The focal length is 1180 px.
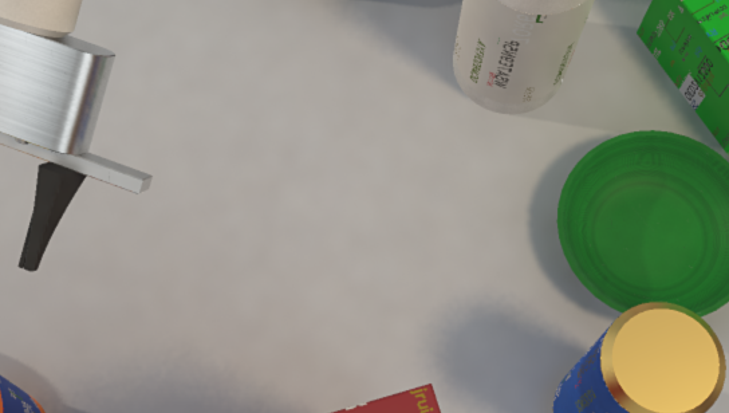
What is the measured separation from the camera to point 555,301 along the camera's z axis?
646 mm

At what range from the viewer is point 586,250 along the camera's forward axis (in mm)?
647

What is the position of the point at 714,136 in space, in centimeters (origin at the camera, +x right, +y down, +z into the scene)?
(19.9, -4.0, 67.6)

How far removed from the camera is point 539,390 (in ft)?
2.065

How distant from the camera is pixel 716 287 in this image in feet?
2.078

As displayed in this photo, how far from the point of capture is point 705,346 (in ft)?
1.646

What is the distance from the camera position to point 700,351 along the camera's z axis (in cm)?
50.1

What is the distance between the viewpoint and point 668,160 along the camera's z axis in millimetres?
659

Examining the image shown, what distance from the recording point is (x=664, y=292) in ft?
2.106

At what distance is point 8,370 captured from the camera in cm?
63.0
